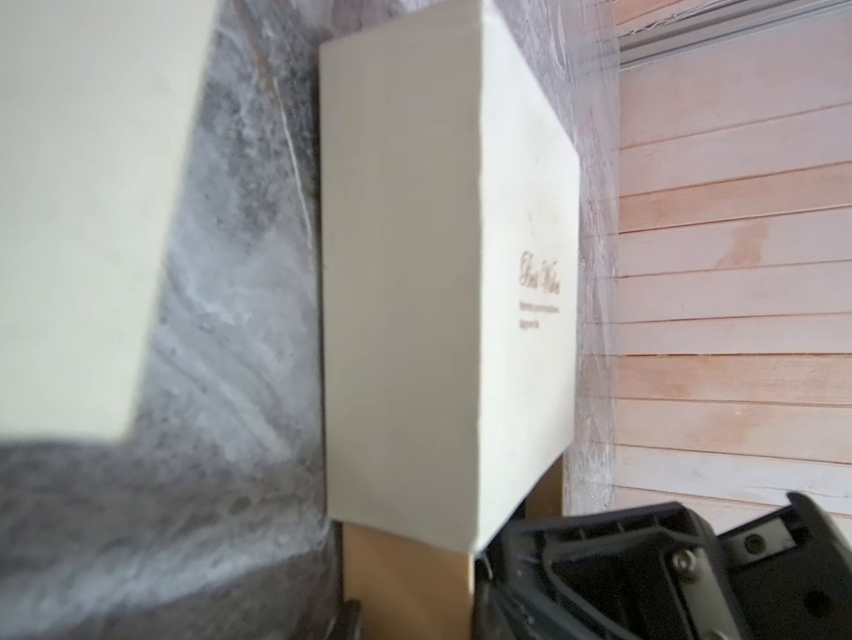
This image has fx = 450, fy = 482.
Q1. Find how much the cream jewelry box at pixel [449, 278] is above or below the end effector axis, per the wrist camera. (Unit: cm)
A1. Up 6.3 cm.

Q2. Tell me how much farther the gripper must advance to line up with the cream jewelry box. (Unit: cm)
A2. ~1.6 cm.

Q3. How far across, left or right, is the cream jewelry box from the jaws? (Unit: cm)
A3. Right 0.5 cm.

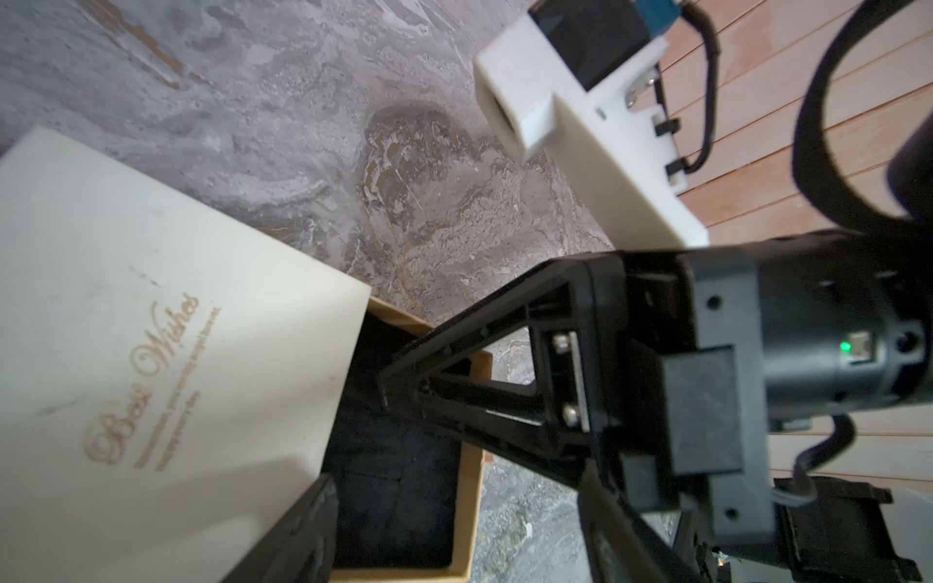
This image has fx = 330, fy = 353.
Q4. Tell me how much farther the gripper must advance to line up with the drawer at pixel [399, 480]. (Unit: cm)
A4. ~2.4 cm.

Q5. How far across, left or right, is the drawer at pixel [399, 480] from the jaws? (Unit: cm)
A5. Left 2.4 cm.

